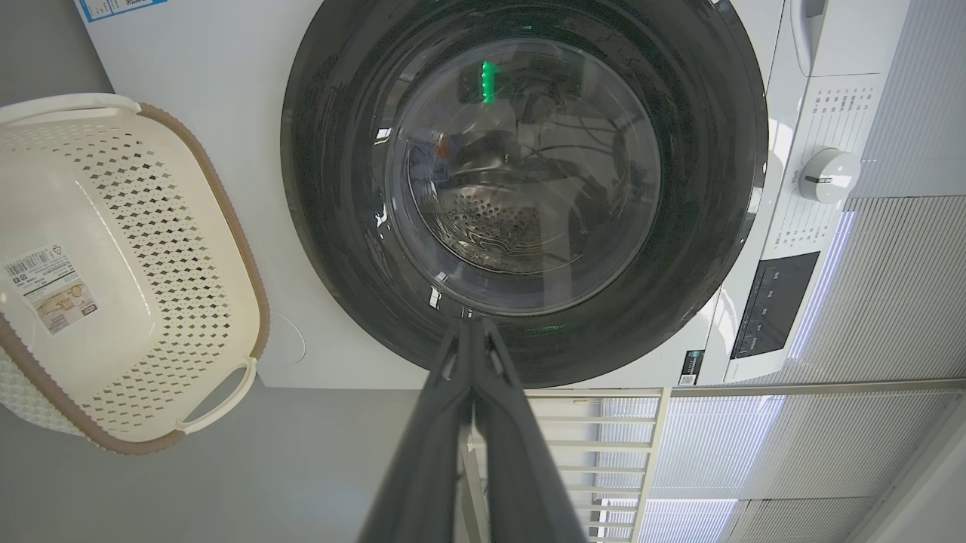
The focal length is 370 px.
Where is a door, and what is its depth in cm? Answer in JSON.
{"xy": [339, 188], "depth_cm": 35.5}
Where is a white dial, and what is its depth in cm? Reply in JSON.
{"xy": [828, 173], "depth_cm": 31.9}
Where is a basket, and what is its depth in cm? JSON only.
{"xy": [226, 219], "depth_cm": 39.4}
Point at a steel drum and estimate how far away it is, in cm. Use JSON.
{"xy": [490, 227], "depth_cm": 41.7}
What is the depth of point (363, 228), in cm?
37.5
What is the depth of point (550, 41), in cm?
31.3
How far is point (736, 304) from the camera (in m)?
0.409
